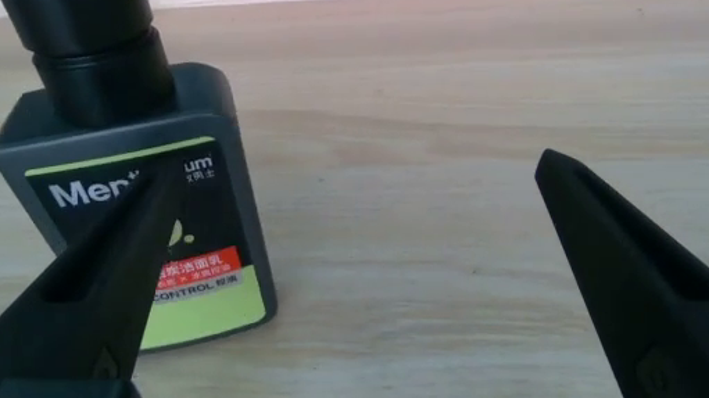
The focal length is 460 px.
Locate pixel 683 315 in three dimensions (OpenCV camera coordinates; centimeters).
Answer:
(5.2, 1.8, 7.5)

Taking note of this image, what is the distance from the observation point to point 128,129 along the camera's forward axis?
0.114 meters

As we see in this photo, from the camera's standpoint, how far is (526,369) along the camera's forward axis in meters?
0.168

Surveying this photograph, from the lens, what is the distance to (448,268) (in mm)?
203

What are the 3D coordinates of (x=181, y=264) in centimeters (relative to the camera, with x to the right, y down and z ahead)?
(-5.7, 2.1, 14.7)

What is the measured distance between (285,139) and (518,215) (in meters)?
0.141

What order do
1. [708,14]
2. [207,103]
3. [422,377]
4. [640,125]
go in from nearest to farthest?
[207,103] → [422,377] → [640,125] → [708,14]

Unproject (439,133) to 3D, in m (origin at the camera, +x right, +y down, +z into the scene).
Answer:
(0.051, -0.040, 0.280)

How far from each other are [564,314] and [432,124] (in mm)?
143

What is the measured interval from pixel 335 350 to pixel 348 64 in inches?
9.43

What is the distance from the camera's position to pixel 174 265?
0.478ft

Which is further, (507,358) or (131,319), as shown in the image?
(507,358)

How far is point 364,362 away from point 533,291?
0.251 ft

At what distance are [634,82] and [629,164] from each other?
0.097 m

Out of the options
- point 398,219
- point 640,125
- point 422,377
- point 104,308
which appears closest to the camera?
point 104,308

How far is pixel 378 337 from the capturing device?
17.8cm

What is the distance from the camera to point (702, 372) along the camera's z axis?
7.0 centimetres

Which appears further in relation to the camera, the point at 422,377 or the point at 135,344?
the point at 422,377

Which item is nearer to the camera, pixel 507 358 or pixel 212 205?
pixel 212 205

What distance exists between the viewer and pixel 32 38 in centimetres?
9.8

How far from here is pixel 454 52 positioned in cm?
36.1

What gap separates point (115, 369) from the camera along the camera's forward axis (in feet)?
0.259

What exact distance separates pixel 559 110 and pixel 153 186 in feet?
0.874
